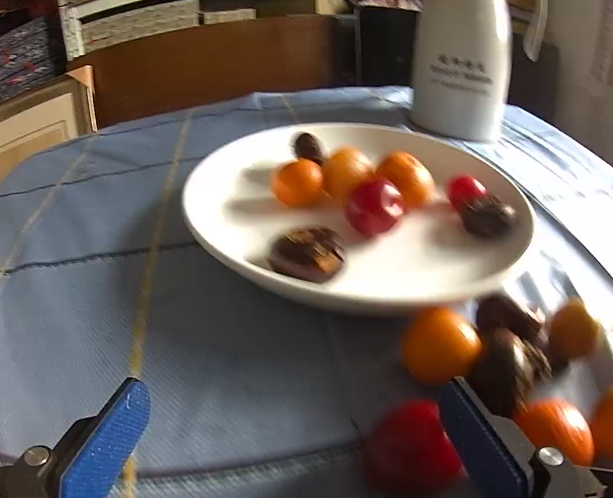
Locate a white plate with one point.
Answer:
(241, 244)

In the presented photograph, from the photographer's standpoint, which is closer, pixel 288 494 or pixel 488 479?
pixel 488 479

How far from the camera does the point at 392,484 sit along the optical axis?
0.348 feet

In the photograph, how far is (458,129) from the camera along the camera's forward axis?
43.5 centimetres

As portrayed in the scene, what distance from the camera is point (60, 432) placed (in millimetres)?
130

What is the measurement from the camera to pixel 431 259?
0.728ft

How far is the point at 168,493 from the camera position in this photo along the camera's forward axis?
0.12m

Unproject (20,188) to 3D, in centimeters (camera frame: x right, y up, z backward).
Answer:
(-37.8, 9.2, -35.7)

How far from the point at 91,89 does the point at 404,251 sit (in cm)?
110.6

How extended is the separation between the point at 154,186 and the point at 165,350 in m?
0.21

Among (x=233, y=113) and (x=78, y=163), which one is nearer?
(x=78, y=163)

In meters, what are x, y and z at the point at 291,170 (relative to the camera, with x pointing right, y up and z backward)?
(-0.011, 0.057, -0.254)

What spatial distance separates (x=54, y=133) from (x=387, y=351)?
3.867 feet

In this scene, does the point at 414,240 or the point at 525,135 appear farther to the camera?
the point at 525,135

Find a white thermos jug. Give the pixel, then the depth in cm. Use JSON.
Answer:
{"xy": [464, 65], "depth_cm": 38.1}

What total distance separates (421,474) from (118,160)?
1.464ft

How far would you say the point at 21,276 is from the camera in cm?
22.3

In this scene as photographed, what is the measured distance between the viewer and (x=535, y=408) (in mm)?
108

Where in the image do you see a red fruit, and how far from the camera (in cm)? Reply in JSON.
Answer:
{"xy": [412, 449], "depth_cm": 10.5}

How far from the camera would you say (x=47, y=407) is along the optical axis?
140 mm
